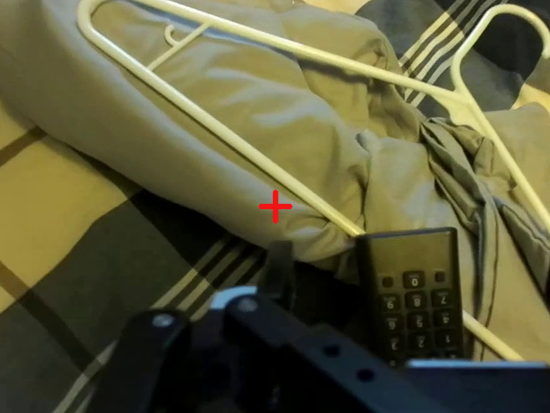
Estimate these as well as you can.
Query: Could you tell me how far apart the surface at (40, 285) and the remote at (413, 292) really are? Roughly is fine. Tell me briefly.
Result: It's about 209 mm.
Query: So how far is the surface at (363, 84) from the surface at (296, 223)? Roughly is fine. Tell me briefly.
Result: roughly 110 mm
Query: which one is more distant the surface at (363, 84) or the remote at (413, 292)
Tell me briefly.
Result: The surface at (363, 84) is deeper.
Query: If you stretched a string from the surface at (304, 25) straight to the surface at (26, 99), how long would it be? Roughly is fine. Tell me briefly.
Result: They're about 172 mm apart.
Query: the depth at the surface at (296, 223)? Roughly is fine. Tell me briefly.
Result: 254 mm from the camera.
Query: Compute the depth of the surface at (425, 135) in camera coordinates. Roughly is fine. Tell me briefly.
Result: It's 297 mm away.
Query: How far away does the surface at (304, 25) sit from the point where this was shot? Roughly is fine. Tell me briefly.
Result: It's roughly 306 mm from the lens.
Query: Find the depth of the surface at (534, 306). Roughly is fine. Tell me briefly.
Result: Roughly 245 mm from the viewpoint.
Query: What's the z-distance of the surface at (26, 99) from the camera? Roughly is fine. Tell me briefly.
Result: The camera is 293 mm from the surface at (26, 99).
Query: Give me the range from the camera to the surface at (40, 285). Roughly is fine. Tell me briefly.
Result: That's 286 mm.
